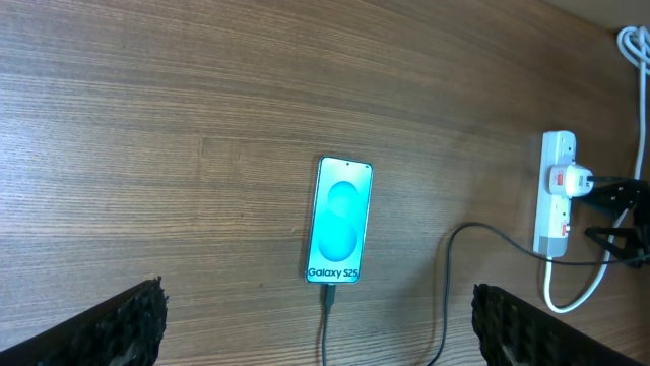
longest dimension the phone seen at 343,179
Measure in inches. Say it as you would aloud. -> six inches
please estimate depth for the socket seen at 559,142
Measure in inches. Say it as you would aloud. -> twenty-one inches
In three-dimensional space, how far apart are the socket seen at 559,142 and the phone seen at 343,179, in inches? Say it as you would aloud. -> fifteen inches
